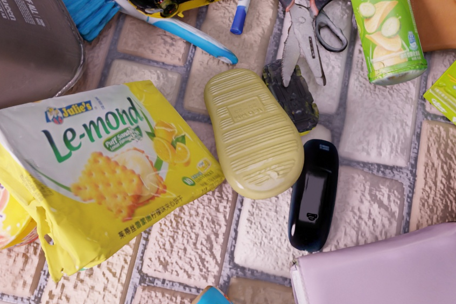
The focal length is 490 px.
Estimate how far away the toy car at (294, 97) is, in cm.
60.9
